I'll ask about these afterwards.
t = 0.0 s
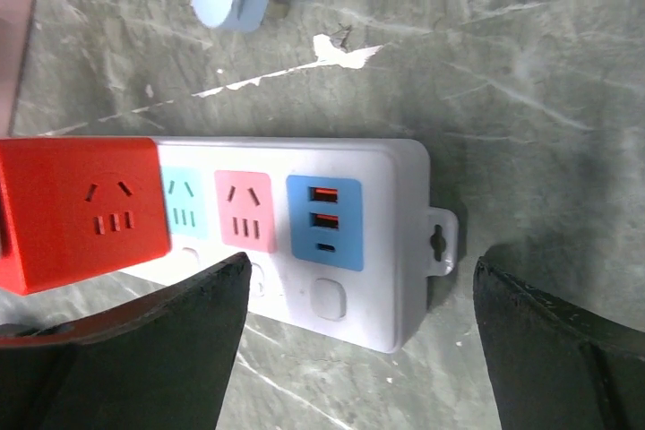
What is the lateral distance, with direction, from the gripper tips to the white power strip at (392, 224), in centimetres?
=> 1.1 cm right
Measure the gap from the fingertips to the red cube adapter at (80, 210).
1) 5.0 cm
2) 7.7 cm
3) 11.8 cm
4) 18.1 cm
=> 3)
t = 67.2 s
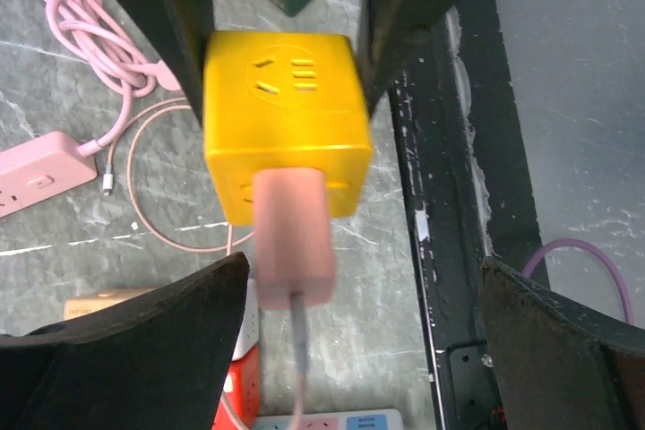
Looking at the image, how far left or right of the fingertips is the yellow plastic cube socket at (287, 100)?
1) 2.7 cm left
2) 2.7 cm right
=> 1)
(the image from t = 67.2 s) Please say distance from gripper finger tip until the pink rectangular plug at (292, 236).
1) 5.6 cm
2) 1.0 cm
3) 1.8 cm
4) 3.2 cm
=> 4)
